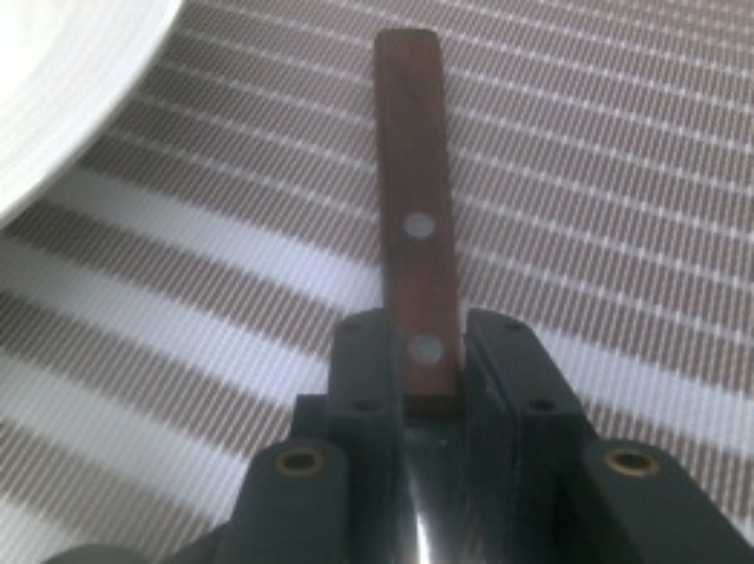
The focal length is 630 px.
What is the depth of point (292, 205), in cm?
13.4
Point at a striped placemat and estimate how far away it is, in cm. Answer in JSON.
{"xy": [38, 418], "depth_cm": 11.2}
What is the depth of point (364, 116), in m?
0.15
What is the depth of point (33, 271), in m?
0.13
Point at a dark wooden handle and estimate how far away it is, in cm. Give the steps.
Location: (415, 188)
Endpoints: (380, 225), (449, 221)
Apparent span = sqrt((449 - 380)**2 + (225 - 221)**2) = 69 px
Physical span ~ 1.1 cm
Distance = focal length * physical span / apparent span = 630 * 1.1 / 69 = 10.0 cm
